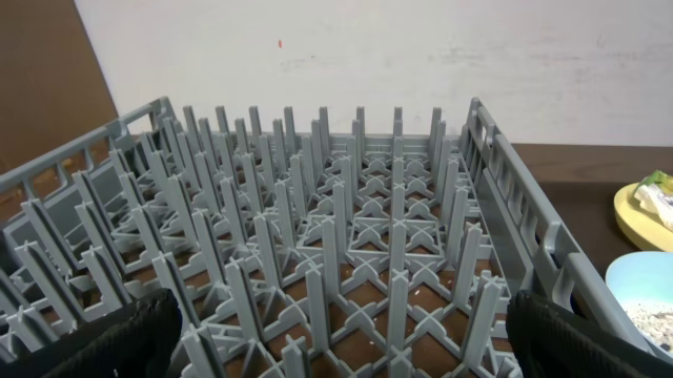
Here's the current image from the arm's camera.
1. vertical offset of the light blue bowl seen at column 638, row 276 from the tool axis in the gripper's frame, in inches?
4.6 in down
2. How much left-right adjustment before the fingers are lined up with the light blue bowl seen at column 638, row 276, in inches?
9.9 in to the right
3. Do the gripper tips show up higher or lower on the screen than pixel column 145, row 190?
lower
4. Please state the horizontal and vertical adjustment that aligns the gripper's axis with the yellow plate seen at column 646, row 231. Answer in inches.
12.9 in to the right / 5.0 in down
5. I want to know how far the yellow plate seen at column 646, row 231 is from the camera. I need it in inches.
~14.2 in
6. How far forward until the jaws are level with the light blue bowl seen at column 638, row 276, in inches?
~6.0 in
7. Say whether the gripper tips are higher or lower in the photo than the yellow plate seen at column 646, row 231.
lower
